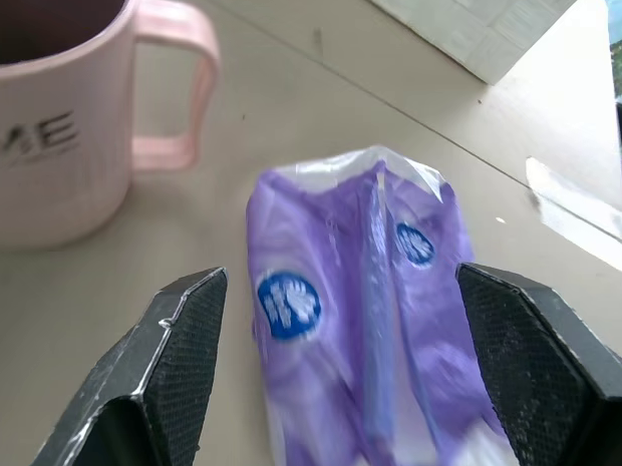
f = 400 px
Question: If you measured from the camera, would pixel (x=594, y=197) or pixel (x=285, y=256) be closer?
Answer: pixel (x=285, y=256)

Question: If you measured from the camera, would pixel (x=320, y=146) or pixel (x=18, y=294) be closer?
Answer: pixel (x=18, y=294)

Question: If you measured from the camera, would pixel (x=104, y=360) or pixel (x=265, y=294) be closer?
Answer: pixel (x=104, y=360)

